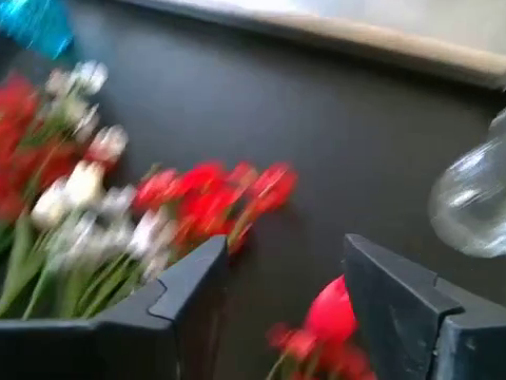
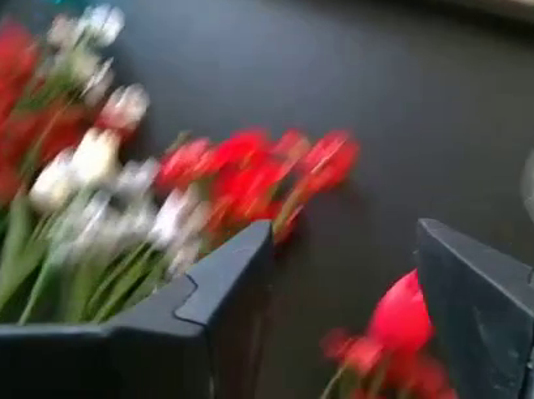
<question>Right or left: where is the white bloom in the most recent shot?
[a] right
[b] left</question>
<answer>[b] left</answer>
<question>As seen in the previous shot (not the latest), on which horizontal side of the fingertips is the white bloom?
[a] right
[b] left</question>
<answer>[b] left</answer>
